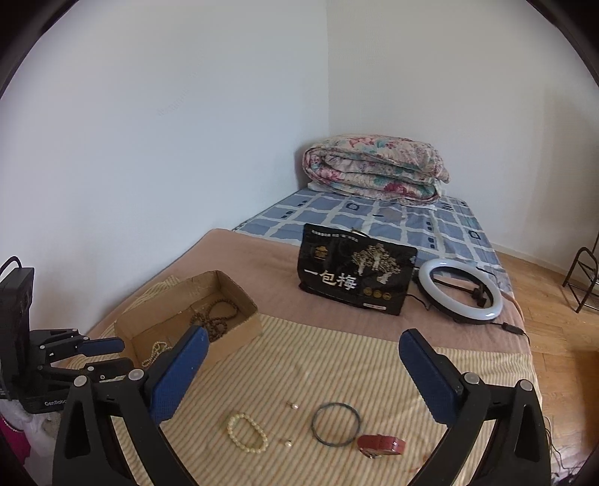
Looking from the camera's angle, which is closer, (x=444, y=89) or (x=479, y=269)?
(x=479, y=269)

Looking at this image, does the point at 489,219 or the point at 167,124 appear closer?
the point at 167,124

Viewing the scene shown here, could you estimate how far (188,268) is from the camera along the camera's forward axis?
58.6 centimetres

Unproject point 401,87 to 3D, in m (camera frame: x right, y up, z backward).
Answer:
(0.655, 1.121, -1.073)

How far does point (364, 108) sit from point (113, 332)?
1712mm

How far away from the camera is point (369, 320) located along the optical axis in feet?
1.44

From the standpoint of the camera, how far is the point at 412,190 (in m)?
1.01

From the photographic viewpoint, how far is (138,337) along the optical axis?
36.9 centimetres

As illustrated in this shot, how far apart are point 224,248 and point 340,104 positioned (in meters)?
1.32

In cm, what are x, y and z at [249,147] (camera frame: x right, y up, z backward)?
(-19.9, 44.1, -81.1)

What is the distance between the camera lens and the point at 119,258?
454 millimetres

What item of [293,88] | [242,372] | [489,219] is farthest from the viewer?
[489,219]

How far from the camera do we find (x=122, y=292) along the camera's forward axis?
47.7 cm

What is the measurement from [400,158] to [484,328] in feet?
2.75

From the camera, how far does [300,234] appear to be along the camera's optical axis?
0.76m

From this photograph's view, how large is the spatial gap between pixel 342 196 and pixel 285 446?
110.6 centimetres

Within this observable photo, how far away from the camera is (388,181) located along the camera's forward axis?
3.429ft

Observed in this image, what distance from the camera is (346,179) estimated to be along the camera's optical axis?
110.7cm

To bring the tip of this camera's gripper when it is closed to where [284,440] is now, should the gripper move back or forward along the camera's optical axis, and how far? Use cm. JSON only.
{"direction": "forward", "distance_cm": 11.6}

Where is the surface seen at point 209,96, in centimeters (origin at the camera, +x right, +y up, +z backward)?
(-28.7, 51.4, -54.8)

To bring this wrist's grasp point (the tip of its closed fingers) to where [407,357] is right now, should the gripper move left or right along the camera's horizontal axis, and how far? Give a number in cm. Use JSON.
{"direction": "right", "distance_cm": 4.8}

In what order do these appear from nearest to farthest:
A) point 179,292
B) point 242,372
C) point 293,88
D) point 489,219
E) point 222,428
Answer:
point 222,428, point 242,372, point 179,292, point 293,88, point 489,219

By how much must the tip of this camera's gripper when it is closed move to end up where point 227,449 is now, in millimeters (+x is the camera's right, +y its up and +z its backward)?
(-102, -226, -97)

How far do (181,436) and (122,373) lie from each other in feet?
0.56

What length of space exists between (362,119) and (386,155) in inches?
22.95

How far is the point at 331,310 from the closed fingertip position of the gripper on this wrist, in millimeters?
351
